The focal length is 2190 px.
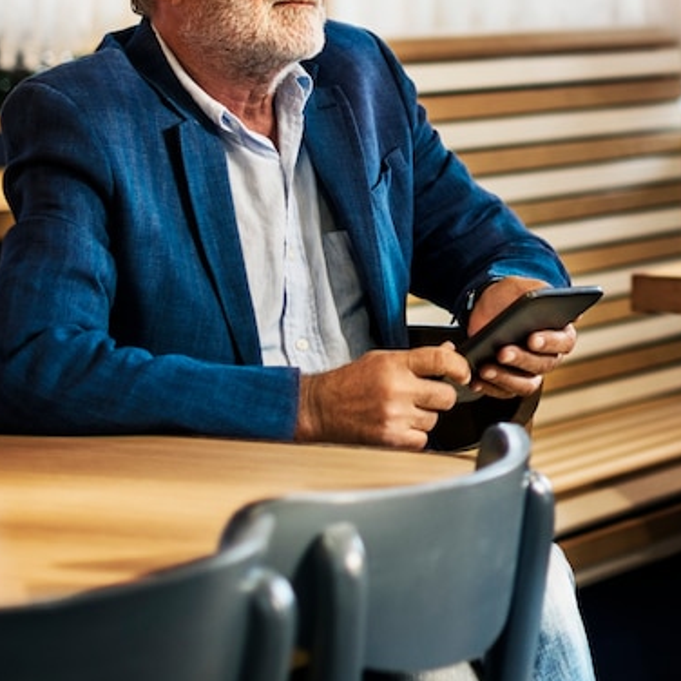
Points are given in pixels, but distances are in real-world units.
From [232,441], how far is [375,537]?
660 mm

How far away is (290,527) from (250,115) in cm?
130

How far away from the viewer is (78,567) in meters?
1.64

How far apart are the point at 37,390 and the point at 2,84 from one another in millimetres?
3912

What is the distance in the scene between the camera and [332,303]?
264 centimetres

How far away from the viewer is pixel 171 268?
2433 millimetres

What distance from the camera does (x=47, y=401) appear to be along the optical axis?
2183 millimetres

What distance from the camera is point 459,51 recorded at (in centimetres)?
441

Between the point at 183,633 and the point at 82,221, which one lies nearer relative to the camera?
the point at 183,633

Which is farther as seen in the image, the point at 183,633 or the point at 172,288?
the point at 172,288

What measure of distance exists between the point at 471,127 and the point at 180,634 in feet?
10.5

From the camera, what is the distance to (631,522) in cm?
380

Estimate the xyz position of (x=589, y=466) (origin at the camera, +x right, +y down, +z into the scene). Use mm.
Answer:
(443, 223, 3935)

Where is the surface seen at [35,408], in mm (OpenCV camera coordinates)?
(-305, 68, 2189)

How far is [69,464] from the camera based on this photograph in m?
2.02

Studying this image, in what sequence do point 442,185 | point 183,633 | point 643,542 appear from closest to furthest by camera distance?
point 183,633 < point 442,185 < point 643,542

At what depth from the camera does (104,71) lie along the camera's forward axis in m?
2.52

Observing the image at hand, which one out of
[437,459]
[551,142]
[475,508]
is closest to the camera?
[475,508]

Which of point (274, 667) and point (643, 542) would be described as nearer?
point (274, 667)

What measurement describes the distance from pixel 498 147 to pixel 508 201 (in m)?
0.11

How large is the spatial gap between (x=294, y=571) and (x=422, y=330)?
4.10 ft

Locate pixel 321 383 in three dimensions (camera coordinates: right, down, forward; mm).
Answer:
(-20, 44, 2274)

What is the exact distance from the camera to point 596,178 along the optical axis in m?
4.74
